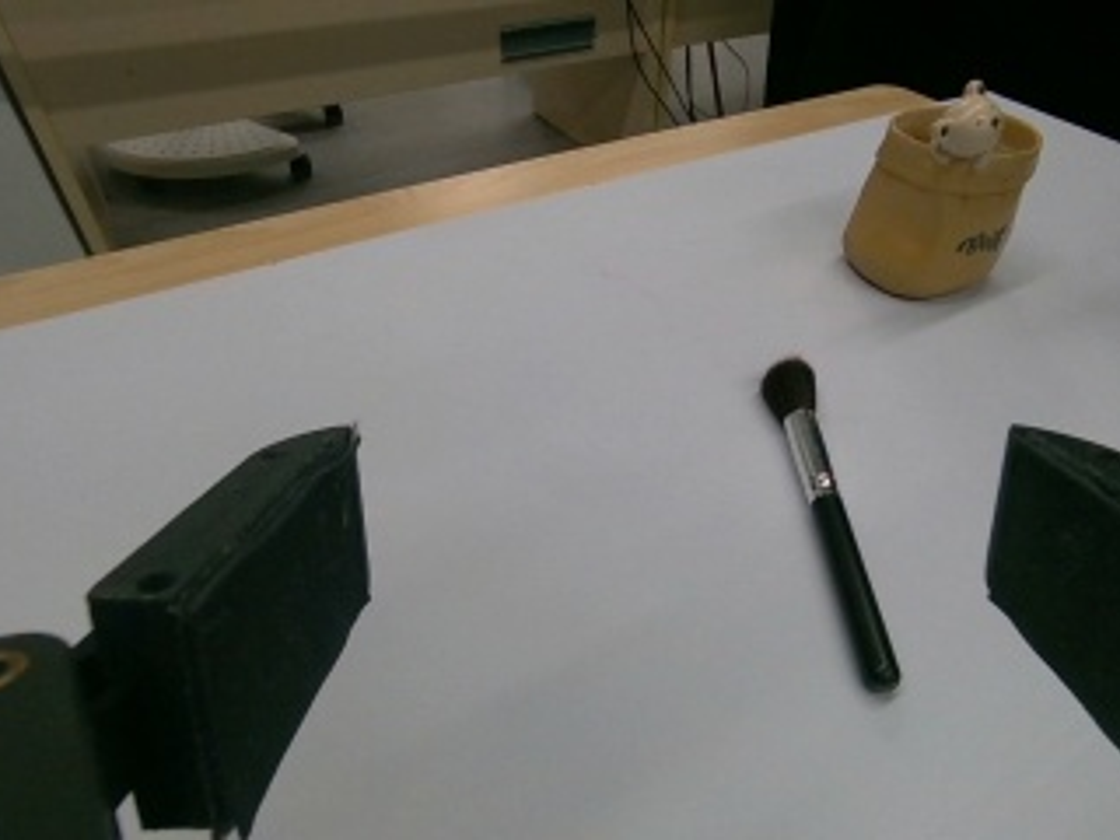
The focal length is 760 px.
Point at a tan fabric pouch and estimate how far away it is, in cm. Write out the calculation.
Location: (929, 201)
Endpoints: (900, 295), (986, 88)
Size in the image = sqrt((986 - 900)^2 + (295 - 88)^2) = 224 px
Real size: about 10.2 cm
Depth = focal length * real size / size in the image = 760 * 10.2 / 224 = 34.6 cm
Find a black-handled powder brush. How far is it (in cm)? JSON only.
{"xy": [827, 516], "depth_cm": 27.5}
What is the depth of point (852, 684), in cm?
23.6
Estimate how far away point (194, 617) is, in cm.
6.2
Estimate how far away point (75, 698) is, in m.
0.06
